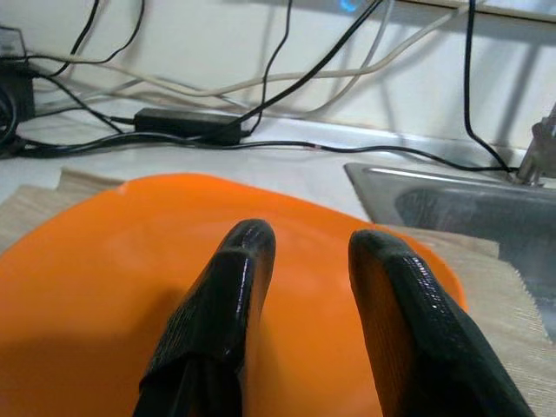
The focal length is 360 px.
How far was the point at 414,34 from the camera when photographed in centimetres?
44.0

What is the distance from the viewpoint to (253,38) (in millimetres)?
469

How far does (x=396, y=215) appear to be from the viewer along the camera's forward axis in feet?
1.139

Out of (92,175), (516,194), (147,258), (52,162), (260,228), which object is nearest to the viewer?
(260,228)

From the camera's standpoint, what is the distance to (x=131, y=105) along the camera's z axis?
0.498 meters

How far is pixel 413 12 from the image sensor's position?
0.455m

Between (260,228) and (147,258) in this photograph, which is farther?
(147,258)

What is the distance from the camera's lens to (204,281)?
7.0 centimetres

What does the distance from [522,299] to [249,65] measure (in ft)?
1.361

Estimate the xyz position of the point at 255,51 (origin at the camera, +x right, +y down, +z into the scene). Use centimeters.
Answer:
(-3.5, -21.5, 47.6)

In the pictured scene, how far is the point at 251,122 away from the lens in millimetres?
493

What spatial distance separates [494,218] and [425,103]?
187 millimetres

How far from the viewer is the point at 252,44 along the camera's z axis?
0.472 meters

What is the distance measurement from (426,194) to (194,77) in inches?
13.68

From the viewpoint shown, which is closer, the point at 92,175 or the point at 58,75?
the point at 92,175

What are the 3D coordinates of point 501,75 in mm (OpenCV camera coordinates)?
(309, -191, 496)

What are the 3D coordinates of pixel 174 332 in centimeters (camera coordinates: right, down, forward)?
(-1.9, 2.1, 6.3)

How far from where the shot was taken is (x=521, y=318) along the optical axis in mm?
202

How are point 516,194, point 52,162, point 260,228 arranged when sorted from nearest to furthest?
point 260,228 → point 52,162 → point 516,194

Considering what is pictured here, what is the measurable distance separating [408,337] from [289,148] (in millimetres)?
454

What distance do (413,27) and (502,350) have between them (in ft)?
1.416

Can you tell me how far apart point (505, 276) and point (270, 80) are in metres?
0.366

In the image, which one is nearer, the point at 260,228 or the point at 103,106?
the point at 260,228
